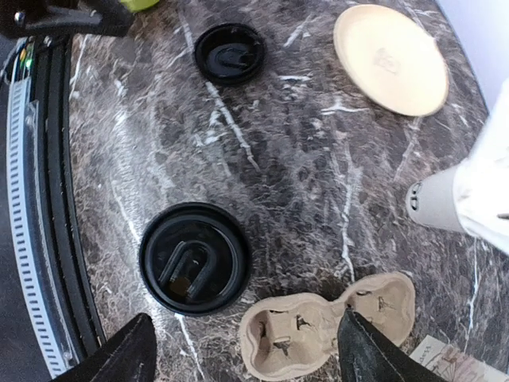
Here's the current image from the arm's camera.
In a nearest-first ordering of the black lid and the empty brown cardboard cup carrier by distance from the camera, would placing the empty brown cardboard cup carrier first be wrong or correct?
wrong

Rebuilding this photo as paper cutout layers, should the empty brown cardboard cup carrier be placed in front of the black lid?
no

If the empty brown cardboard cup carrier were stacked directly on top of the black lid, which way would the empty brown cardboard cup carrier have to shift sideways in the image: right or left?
left

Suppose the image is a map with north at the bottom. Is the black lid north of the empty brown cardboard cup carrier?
no

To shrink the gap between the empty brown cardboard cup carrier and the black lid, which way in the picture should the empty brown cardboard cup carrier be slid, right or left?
left

